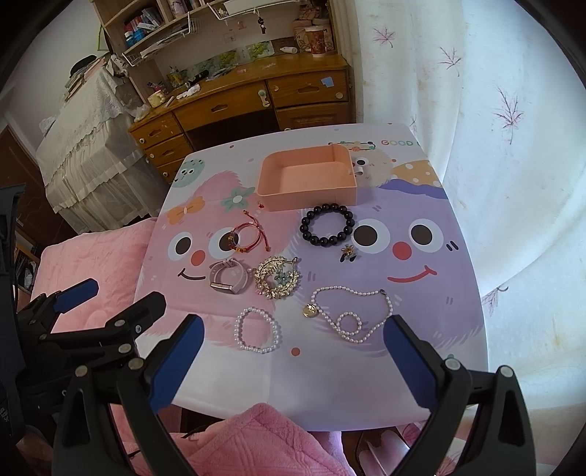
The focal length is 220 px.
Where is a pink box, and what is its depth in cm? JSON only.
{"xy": [308, 177], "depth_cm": 44.1}
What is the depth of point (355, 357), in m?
0.27
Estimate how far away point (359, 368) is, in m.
0.27
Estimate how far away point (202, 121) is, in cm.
89.8
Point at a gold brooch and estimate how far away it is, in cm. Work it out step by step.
Pixel: (285, 281)
Edges: (254, 279), (299, 275)
Size in pixels = sqrt((299 - 254)^2 + (279 - 275)^2) = 45 px
Actual size: about 7.2 cm
Distance = focal length * actual size / size in pixels = 220 * 7.2 / 45 = 35.2 cm
